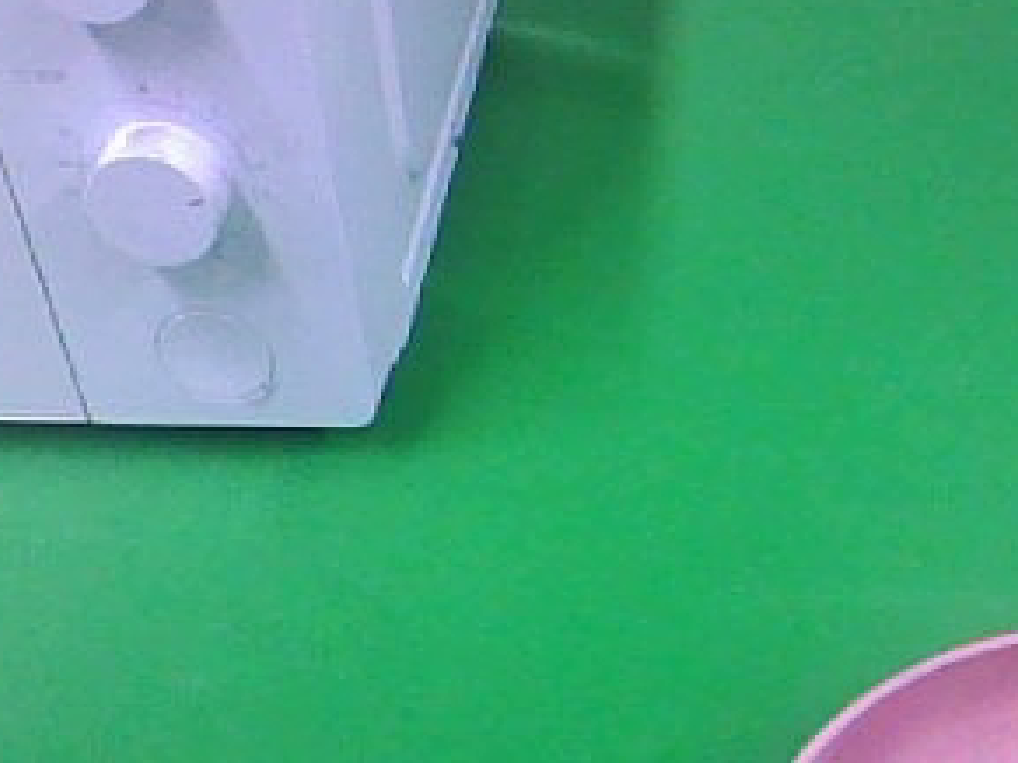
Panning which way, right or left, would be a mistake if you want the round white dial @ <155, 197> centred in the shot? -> Right
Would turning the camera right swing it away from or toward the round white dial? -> Away from
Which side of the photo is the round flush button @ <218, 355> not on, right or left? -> Right
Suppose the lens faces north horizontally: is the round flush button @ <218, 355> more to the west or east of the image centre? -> West
